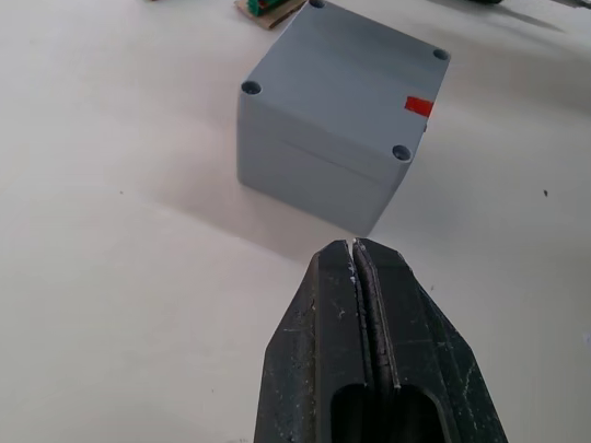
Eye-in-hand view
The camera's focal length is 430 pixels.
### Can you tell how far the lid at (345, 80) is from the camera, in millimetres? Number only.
175

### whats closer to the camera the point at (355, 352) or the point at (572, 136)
point at (355, 352)

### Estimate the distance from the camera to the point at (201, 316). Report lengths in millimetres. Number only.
175

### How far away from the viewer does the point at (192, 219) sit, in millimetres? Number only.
196

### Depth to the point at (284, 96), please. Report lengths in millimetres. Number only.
164

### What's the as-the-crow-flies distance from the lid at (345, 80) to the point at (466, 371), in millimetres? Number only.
137

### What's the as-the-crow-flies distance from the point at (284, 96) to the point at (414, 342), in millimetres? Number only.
122

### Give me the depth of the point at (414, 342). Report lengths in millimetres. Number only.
63

